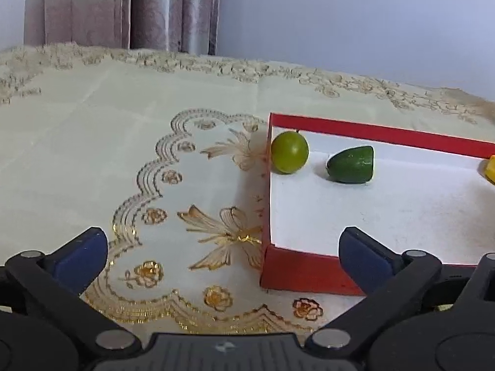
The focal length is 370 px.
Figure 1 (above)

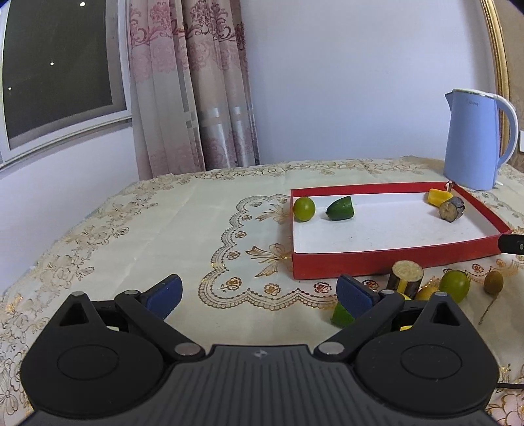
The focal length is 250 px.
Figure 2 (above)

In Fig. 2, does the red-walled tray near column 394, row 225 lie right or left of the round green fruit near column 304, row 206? right
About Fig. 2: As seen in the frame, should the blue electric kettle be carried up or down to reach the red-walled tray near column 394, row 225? down
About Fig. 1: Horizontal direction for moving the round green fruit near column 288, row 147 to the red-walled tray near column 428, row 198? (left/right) right
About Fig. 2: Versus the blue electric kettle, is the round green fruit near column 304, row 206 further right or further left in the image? left
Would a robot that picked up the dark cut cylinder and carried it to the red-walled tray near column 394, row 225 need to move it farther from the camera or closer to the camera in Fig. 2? farther
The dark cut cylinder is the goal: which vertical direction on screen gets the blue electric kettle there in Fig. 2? down
